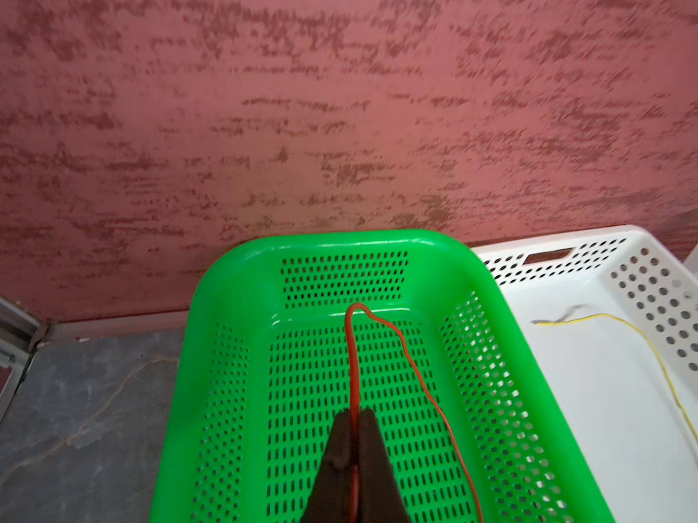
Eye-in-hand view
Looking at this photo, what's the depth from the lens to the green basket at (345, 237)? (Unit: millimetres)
289 millimetres.
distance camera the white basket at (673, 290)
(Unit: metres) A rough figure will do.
0.33 metres.
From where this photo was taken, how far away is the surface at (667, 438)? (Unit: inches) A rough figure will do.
11 inches.
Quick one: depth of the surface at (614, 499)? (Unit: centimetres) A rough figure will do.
26 centimetres.
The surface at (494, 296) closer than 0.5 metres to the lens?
Yes.
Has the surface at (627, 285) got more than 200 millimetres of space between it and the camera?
Yes.
